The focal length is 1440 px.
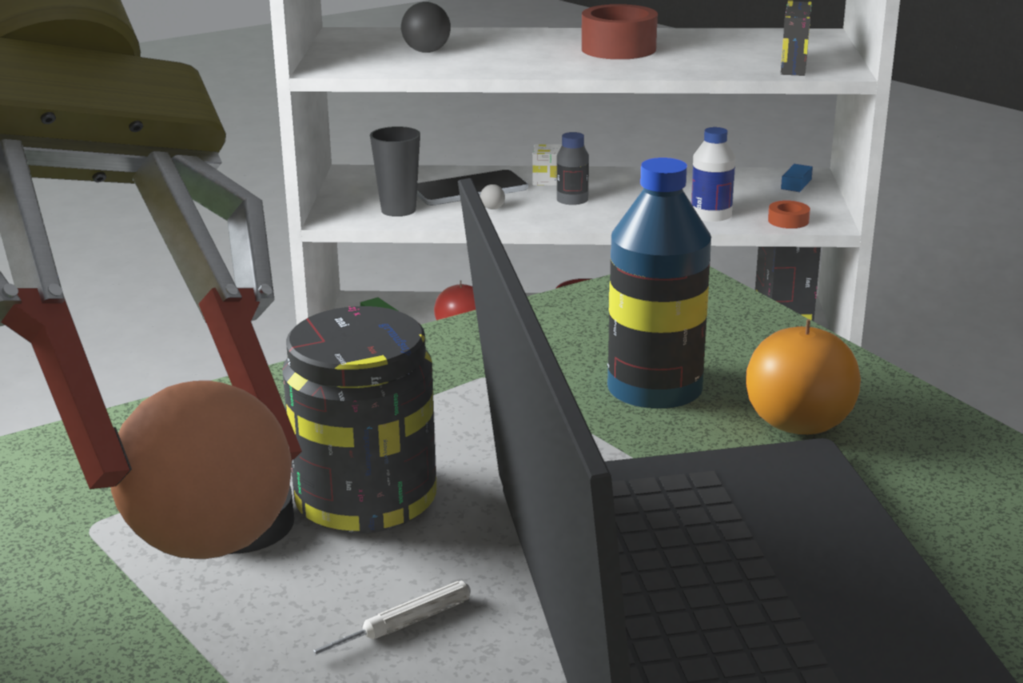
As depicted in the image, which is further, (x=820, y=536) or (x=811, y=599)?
(x=820, y=536)

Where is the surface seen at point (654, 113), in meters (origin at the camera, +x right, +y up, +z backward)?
(0.435, 0.692, -4.361)

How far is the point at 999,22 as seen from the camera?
14.146 ft

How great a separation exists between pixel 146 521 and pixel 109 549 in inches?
16.74

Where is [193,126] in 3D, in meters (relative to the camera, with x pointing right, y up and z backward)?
(-0.116, 0.078, -0.524)

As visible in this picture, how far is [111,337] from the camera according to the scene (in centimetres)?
301.0

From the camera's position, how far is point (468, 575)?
812mm

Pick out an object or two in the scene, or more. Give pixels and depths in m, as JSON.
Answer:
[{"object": "jar", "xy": [361, 418], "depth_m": 0.810}, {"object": "bottle", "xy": [658, 293], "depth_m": 0.946}]

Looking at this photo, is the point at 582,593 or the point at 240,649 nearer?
the point at 582,593

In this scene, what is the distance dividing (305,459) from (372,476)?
4.1cm

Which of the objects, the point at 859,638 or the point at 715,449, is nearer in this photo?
the point at 859,638

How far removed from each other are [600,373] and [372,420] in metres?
0.26

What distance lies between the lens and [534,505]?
0.72 m

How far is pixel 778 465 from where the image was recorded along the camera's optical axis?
893 millimetres

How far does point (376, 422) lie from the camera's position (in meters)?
0.81

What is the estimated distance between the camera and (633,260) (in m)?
0.94

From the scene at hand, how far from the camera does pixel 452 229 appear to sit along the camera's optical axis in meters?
1.88

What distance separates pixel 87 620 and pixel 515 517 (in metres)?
0.24
